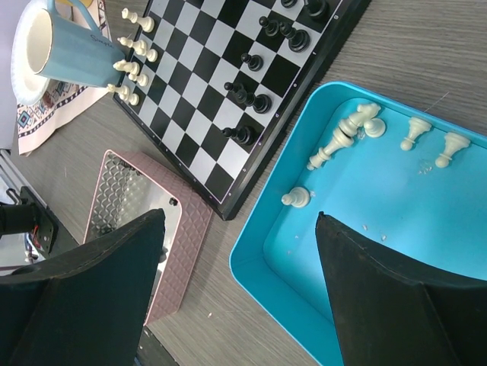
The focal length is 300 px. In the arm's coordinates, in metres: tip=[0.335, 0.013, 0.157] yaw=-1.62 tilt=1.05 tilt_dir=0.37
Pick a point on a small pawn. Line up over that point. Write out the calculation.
Small pawn: at (298, 197)
Where the gripper would land: (333, 208)
Error right in the image ≈ -0.029 m
Error up in the image ≈ 0.010 m
Image right, in the arm's axes = (cos(yaw), sin(yaw)) = (cos(-1.62), sin(-1.62)) = (-0.049, -0.999)
Image up, in the arm's axes = (-sin(yaw), cos(yaw)) = (0.999, -0.049)
Move = error right × image right + error up × image up = -0.029 × (-0.049, -0.999) + 0.010 × (0.999, -0.049) = (0.011, 0.028) m
Target = tip + move = (0.335, 0.013) + (0.011, 0.028) = (0.346, 0.041) m
Distance to move = √(0.011² + 0.028²) = 0.030 m
Lined up already (within 0.02 m)? 0.030 ≥ 0.02, so no
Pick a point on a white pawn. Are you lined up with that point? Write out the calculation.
White pawn: at (457, 142)
Where the gripper would land: (333, 208)
Error right in the image ≈ 0.093 m
Error up in the image ≈ 0.048 m
Image right, in the arm's axes = (cos(yaw), sin(yaw)) = (cos(-1.62), sin(-1.62)) = (-0.049, -0.999)
Image up, in the arm's axes = (-sin(yaw), cos(yaw)) = (0.999, -0.049)
Move = error right × image right + error up × image up = 0.093 × (-0.049, -0.999) + 0.048 × (0.999, -0.049) = (0.043, -0.095) m
Target = tip + move = (0.335, 0.013) + (0.043, -0.095) = (0.378, -0.082) m
Distance to move = √(0.043² + (-0.095)²) = 0.104 m
Lined up (within 0.02 m)? 0.104 ≥ 0.02, so no
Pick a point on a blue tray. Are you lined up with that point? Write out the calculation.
Blue tray: at (423, 210)
Where the gripper would land: (333, 208)
Error right in the image ≈ 0.070 m
Error up in the image ≈ 0.001 m
Image right, in the arm's axes = (cos(yaw), sin(yaw)) = (cos(-1.62), sin(-1.62)) = (-0.049, -0.999)
Image up, in the arm's axes = (-sin(yaw), cos(yaw)) = (0.999, -0.049)
Move = error right × image right + error up × image up = 0.070 × (-0.049, -0.999) + 0.001 × (0.999, -0.049) = (-0.002, -0.070) m
Target = tip + move = (0.335, 0.013) + (-0.002, -0.070) = (0.333, -0.057) m
Distance to move = √((-0.002)² + (-0.070)²) = 0.070 m
Lined up (within 0.02 m)? 0.070 ≥ 0.02, so no
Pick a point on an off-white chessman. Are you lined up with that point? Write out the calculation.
Off-white chessman: at (146, 22)
Where the gripper would land: (333, 208)
Error right in the image ≈ -0.237 m
Error up in the image ≈ 0.238 m
Image right, in the arm's axes = (cos(yaw), sin(yaw)) = (cos(-1.62), sin(-1.62)) = (-0.049, -0.999)
Image up, in the arm's axes = (-sin(yaw), cos(yaw)) = (0.999, -0.049)
Move = error right × image right + error up × image up = -0.237 × (-0.049, -0.999) + 0.238 × (0.999, -0.049) = (0.249, 0.225) m
Target = tip + move = (0.335, 0.013) + (0.249, 0.225) = (0.584, 0.238) m
Distance to move = √(0.249² + 0.225²) = 0.336 m
Lined up (within 0.02 m)? 0.336 ≥ 0.02, so no
